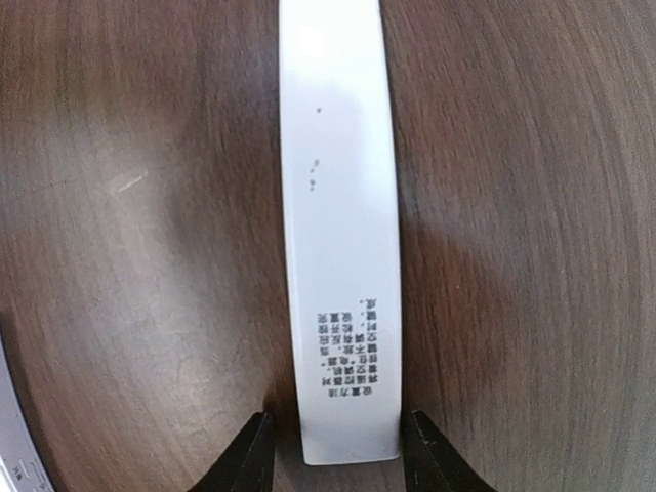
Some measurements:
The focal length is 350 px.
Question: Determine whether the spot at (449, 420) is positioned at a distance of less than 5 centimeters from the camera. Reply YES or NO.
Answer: NO

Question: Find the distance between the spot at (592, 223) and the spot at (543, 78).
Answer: approximately 4.9 centimeters

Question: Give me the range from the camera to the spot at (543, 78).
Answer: approximately 8.7 centimeters

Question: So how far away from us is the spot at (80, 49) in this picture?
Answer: approximately 8.4 centimeters

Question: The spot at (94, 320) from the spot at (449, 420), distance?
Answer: approximately 11.5 centimeters

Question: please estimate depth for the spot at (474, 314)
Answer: approximately 9.1 centimeters

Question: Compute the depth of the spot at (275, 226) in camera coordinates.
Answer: approximately 8.9 centimeters

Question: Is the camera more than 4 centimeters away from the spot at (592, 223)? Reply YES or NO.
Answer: YES

